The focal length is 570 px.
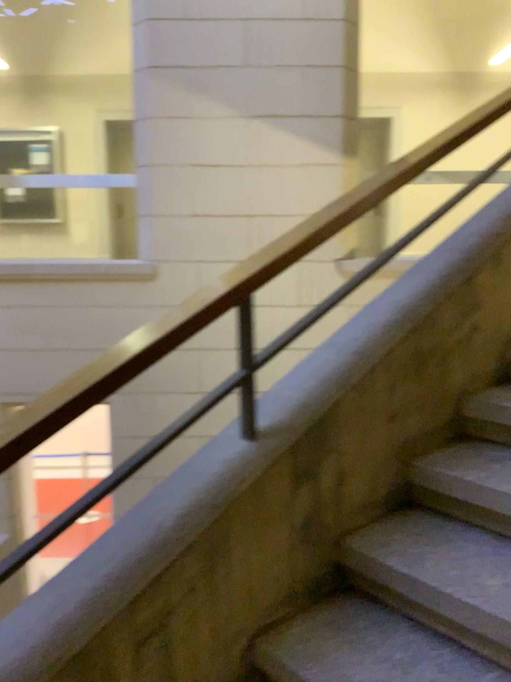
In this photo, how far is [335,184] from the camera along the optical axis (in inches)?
195

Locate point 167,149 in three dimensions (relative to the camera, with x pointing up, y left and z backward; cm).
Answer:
(158, 74, -489)

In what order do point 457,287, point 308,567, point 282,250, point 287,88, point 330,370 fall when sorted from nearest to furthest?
point 282,250 → point 308,567 → point 330,370 → point 457,287 → point 287,88

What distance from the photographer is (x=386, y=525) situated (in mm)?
1707

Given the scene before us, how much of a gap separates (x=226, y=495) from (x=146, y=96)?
14.0ft

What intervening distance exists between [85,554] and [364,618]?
746 mm

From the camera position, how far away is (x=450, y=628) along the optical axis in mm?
1440

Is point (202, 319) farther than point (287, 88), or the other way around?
point (287, 88)

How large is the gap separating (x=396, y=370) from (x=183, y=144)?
12.2ft

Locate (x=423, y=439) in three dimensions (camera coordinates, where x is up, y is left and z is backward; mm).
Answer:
(-348, -555, -1879)

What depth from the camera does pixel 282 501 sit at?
4.86 ft

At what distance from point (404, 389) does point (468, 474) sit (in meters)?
0.31

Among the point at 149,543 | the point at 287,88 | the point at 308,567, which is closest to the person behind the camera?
the point at 149,543

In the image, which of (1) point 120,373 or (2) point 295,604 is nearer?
(1) point 120,373

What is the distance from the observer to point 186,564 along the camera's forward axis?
1.30m

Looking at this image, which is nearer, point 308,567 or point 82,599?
point 82,599

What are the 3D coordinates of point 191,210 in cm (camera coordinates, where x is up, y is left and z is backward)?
(107, 55, -497)

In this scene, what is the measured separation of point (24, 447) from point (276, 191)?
414 centimetres

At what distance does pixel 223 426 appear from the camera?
1672 millimetres

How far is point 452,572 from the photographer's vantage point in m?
1.44

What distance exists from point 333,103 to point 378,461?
3878 millimetres

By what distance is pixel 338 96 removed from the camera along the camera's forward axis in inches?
189

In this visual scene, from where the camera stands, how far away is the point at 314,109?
4.83m
